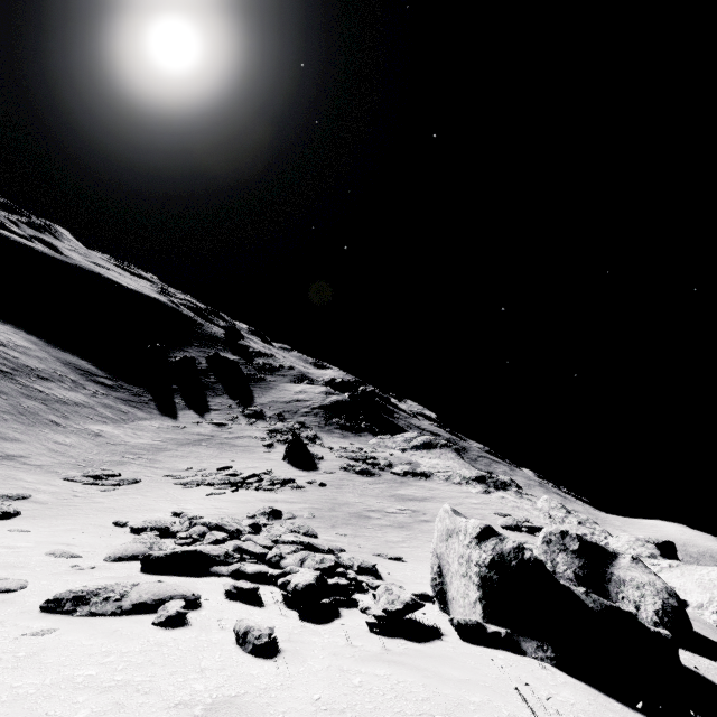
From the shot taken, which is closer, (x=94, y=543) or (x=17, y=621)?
(x=17, y=621)

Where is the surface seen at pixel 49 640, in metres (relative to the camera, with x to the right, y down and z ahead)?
(-3.73, 3.41, 4.34)

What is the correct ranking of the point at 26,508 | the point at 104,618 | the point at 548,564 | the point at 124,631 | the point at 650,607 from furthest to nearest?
1. the point at 26,508
2. the point at 548,564
3. the point at 650,607
4. the point at 104,618
5. the point at 124,631

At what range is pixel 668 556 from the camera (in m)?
19.7

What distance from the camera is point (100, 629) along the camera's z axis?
475cm

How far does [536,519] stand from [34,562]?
2344cm

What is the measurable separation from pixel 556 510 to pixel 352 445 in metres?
20.0

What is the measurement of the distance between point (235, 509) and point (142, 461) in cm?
1260

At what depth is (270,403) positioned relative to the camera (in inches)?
1841

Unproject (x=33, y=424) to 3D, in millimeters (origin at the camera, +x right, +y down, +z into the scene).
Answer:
(-22213, 4473, 24469)

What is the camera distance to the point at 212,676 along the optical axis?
3814 mm

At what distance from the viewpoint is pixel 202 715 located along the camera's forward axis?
316 centimetres

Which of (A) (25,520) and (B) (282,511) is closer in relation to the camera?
(A) (25,520)

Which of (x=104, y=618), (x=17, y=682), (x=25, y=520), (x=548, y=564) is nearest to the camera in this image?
(x=17, y=682)

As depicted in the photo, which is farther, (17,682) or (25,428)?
(25,428)

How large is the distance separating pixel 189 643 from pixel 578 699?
189 inches

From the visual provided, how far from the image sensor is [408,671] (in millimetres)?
4301

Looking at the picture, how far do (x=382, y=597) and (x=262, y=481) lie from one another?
17.8 metres

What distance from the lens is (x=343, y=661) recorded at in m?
4.42

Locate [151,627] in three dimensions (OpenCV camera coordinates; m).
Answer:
(-2.82, 3.68, 4.89)

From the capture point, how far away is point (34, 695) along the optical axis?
10.7ft

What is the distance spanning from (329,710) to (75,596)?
4450 millimetres

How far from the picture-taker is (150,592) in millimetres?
5707
